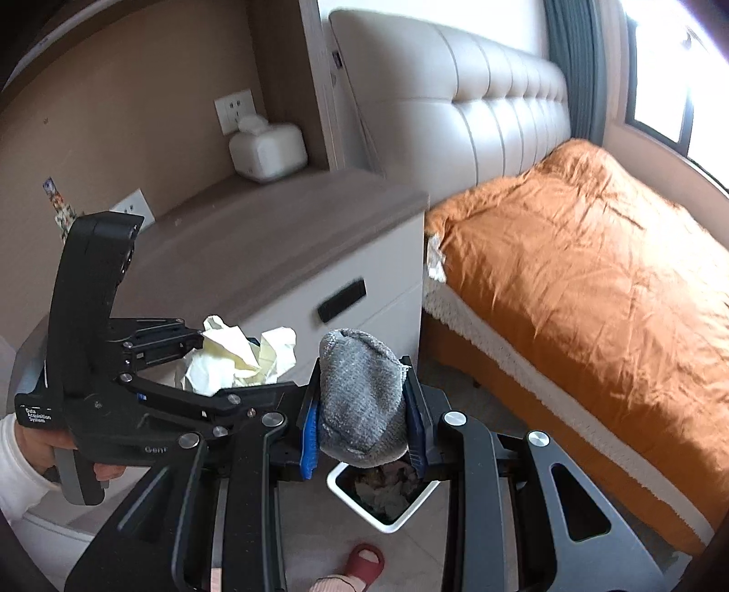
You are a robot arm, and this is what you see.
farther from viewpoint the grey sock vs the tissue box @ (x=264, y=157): The tissue box
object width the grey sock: 2.9 centimeters
